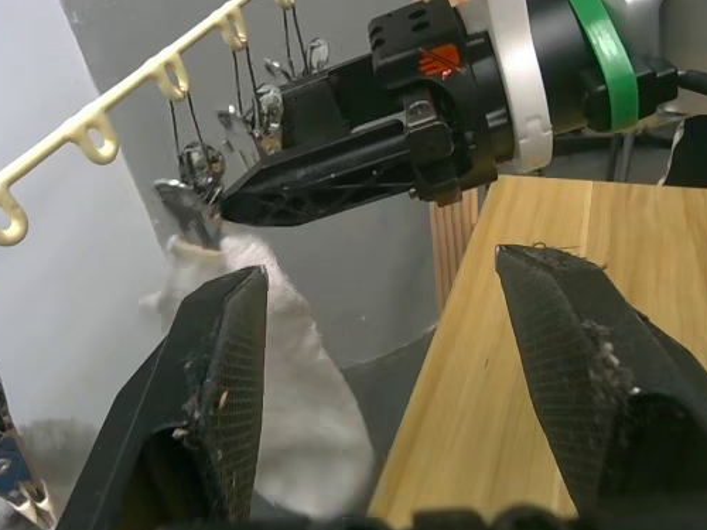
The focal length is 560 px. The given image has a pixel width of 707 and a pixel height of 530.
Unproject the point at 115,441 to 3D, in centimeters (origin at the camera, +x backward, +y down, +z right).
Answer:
(-6.4, 2.0, -2.7)

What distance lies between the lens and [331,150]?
6.77 inches

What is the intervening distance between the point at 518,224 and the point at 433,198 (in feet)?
1.172

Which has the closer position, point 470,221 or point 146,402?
point 146,402

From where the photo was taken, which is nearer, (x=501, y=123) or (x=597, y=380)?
(x=597, y=380)

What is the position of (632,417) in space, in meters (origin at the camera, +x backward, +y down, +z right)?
(-0.065, 0.018, 0.032)

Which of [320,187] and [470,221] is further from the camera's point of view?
[470,221]

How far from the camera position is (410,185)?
0.175 metres

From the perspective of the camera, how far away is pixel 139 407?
0.067m

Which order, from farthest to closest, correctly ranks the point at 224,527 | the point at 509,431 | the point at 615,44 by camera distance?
the point at 509,431 → the point at 615,44 → the point at 224,527

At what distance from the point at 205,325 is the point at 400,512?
0.868 feet

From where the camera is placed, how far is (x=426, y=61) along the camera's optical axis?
0.166m

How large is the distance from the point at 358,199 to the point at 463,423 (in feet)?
0.715

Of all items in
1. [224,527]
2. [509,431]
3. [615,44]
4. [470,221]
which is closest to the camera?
[224,527]

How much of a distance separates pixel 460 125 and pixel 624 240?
366mm

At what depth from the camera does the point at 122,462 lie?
0.204 ft

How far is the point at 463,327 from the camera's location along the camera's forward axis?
1.349 feet

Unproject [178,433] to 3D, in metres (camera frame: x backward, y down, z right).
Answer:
(-0.064, 0.019, -0.020)

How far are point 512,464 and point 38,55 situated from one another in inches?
34.93

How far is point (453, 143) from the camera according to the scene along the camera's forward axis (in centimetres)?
16.8

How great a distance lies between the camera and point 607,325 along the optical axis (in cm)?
7.2

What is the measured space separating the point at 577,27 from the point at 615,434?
0.435 ft

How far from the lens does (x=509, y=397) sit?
360mm
